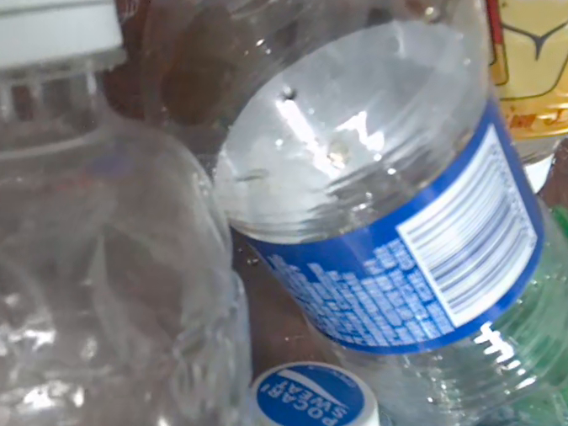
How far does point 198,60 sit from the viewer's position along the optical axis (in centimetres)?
9.8

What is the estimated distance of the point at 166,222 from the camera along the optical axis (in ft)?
0.243

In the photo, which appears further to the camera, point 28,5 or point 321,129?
point 321,129

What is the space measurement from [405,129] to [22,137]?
0.063 metres

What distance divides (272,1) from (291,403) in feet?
0.284

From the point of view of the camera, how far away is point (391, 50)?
0.329 feet

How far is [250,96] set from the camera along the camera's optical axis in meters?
0.097

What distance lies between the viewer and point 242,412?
8.7 centimetres

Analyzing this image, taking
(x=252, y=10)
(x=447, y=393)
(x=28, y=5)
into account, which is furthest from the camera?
(x=447, y=393)

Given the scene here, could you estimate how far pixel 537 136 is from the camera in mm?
175

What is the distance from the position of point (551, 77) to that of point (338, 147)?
8.2cm

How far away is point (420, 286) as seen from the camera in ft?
0.401

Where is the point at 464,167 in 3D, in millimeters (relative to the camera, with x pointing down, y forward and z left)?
(-7, 112, -29)

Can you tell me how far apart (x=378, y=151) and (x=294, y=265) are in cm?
3.0

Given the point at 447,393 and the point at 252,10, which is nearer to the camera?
the point at 252,10

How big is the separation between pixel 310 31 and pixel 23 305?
60mm

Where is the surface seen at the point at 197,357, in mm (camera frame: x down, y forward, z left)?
(18, 75, 12)

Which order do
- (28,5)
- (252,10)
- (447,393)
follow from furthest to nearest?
(447,393) → (252,10) → (28,5)

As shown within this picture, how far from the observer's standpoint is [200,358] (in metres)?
0.076

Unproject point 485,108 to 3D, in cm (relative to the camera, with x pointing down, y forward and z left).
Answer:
(-1.7, 11.4, -3.3)

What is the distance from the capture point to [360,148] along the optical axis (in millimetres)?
102

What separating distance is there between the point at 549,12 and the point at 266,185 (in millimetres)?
83
